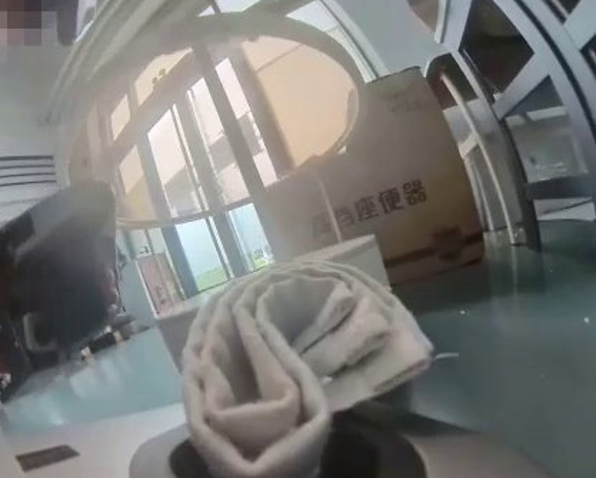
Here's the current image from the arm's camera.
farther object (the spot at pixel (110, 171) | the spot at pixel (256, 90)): The spot at pixel (110, 171)
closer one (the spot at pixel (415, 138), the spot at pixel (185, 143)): The spot at pixel (415, 138)
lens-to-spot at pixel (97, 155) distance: 2.65 metres
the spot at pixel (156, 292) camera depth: 2.08 metres
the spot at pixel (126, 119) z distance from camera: 2.61 metres
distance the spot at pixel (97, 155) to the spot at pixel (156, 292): 2.63 metres
